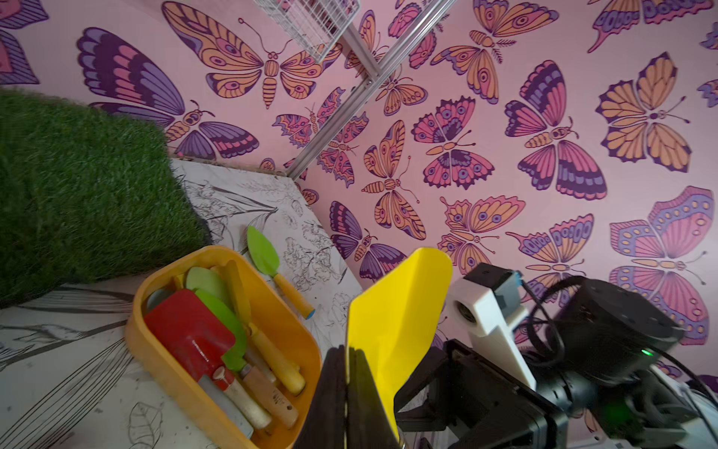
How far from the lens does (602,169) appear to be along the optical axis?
53.6 cm

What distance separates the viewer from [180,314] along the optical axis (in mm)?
285

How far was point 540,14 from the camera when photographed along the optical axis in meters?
0.565

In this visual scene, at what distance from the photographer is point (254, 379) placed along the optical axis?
311mm

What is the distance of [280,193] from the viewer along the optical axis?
0.708 meters

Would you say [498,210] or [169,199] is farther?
[498,210]

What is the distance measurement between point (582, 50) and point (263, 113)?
712 mm

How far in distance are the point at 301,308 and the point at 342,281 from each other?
0.723 ft

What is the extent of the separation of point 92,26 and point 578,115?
86.0 cm

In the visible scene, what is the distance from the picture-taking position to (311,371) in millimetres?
373

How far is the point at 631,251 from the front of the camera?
524mm

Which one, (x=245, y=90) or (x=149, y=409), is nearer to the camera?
(x=149, y=409)

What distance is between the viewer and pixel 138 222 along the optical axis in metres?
0.342

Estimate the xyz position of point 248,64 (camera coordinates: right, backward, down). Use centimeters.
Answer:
(-19.0, -48.4, -28.0)

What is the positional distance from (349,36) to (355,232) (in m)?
0.473

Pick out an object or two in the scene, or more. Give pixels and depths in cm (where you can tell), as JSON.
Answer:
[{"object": "box", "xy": [168, 365], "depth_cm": 24.4}, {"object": "blade", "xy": [400, 304]}, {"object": "red shovel", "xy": [190, 333], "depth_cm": 28.0}]

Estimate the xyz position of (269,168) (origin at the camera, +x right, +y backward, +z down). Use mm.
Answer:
(-235, -766, -146)

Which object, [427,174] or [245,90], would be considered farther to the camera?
[427,174]
